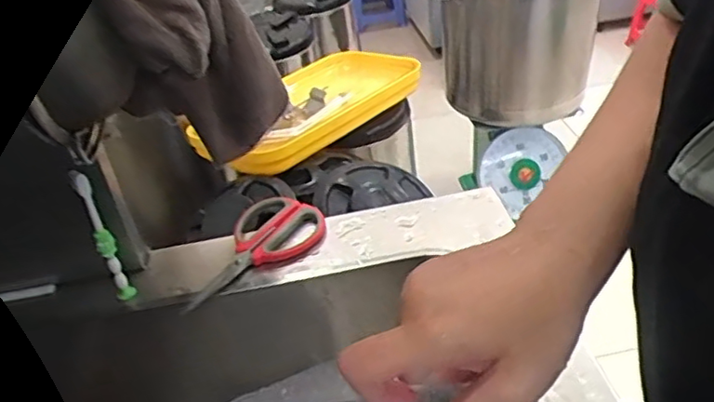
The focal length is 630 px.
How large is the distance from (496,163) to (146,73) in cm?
141.1

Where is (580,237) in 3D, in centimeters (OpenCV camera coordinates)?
(10.8, 1.8, 30.4)

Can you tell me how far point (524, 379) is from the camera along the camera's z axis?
284mm

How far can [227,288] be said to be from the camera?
0.647 metres

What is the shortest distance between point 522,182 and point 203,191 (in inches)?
40.06

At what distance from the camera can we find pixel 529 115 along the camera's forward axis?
1612mm

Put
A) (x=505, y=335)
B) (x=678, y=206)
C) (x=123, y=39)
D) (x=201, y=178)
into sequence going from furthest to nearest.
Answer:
(x=201, y=178)
(x=123, y=39)
(x=505, y=335)
(x=678, y=206)

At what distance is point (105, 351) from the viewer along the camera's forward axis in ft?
2.163

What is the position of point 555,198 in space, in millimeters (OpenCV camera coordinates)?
(104, -1, 332)

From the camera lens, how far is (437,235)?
0.673 meters

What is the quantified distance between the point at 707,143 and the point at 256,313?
0.529 metres

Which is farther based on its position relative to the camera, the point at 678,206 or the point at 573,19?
the point at 573,19

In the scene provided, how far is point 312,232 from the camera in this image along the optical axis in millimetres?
698

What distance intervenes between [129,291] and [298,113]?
0.534 metres

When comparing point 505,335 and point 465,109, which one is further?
point 465,109

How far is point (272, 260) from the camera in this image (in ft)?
2.169

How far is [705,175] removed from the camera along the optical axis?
0.215 m

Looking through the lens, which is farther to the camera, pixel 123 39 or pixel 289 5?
pixel 289 5

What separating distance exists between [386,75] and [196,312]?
2.447ft

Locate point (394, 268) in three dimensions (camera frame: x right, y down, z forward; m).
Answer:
(0.040, 0.072, 0.670)

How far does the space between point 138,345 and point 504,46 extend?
44.78 inches

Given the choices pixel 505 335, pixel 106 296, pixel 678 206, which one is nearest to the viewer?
pixel 678 206

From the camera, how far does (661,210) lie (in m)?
0.238
